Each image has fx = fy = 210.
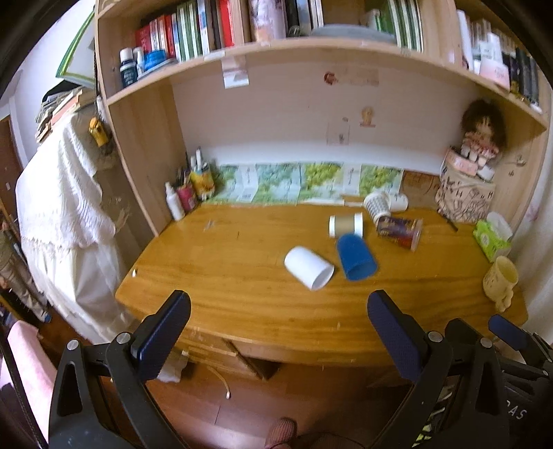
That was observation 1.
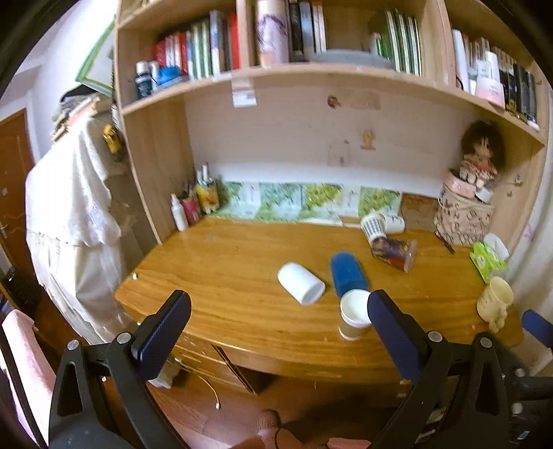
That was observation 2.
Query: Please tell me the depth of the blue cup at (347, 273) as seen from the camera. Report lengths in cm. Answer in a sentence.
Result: The blue cup at (347, 273) appears at a camera distance of 43.7 cm.
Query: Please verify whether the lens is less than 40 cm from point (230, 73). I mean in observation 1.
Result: No
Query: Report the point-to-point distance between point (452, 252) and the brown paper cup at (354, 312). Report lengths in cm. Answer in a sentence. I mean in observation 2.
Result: A straight line from point (452, 252) to the brown paper cup at (354, 312) would be 48.6 cm long.
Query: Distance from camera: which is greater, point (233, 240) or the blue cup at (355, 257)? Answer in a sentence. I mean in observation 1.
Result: Between point (233, 240) and the blue cup at (355, 257), the more distant from the lens is point (233, 240).
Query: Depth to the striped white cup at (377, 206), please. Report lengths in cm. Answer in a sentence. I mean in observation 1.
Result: From the lens, the striped white cup at (377, 206) is about 55.3 cm away.
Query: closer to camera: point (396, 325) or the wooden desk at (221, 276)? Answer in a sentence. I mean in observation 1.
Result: The nearer to the camera, of point (396, 325) and the wooden desk at (221, 276), is point (396, 325).
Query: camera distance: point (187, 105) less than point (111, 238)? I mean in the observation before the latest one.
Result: No
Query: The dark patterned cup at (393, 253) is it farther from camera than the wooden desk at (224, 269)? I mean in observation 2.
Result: No
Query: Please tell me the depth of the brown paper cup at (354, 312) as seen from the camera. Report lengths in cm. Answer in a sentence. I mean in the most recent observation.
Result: The brown paper cup at (354, 312) lies at roughly 33.0 cm from the camera.
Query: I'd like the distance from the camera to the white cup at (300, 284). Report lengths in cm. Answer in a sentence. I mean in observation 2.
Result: From where the picture was taken, the white cup at (300, 284) is about 43.1 cm away.
